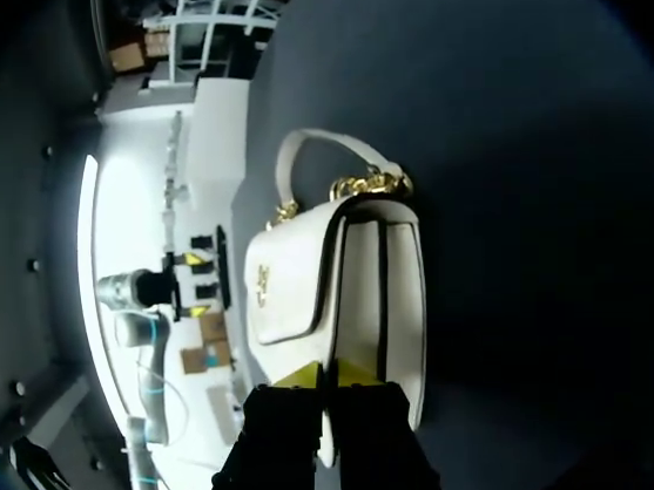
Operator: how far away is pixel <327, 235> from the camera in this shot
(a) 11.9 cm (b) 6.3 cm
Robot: a
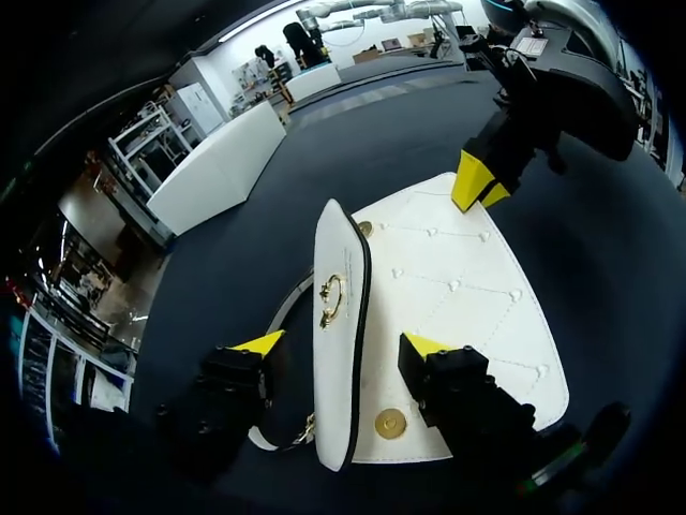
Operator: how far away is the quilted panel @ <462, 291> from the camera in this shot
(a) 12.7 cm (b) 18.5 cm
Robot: a
